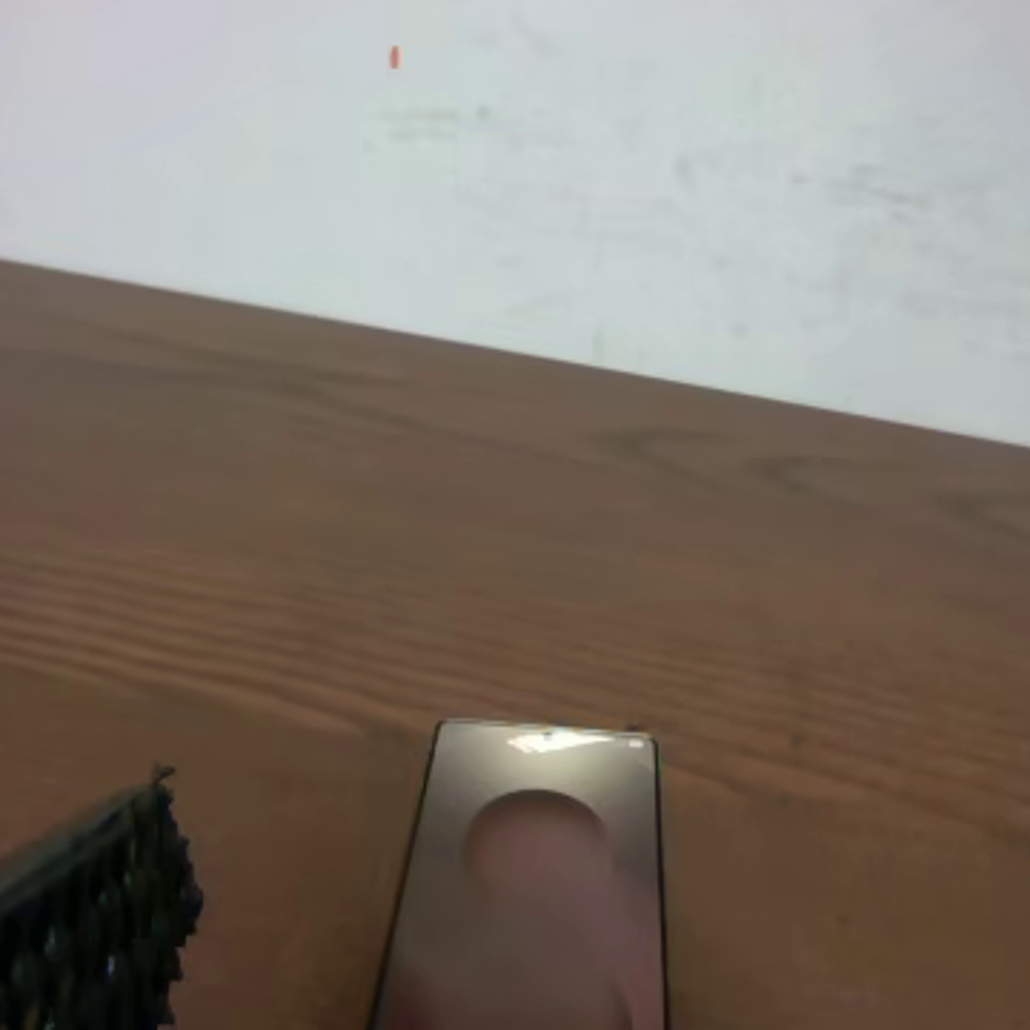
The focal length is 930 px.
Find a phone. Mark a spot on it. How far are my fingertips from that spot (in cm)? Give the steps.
Where the fingertips would meet: at (635, 845), depth: about 9.5 cm
Phone: at (527, 928), depth: about 26.4 cm
Ahead = object depth - fingertip depth = 26.4 - 9.5 = 16.9 cm
Right of the fingertips: about -3.2 cm
Down from the fingertips: about 8.4 cm
Distance = sqrt(ahead^2 + right^2 + down^2) = sqrt(16.9^2 + (-3.2)^2 + 8.4^2) = 19.1 cm
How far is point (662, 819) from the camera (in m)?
0.306
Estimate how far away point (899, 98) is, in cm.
52.8
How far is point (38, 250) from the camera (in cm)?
60.6
